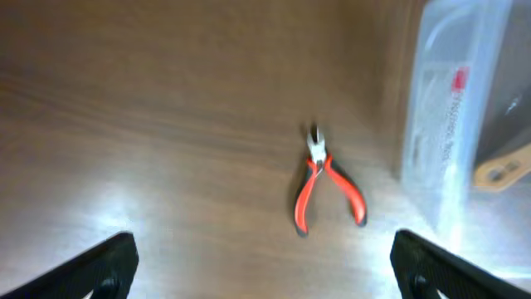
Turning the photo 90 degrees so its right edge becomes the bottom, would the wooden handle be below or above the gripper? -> Below
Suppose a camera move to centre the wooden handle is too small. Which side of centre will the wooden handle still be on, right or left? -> Right
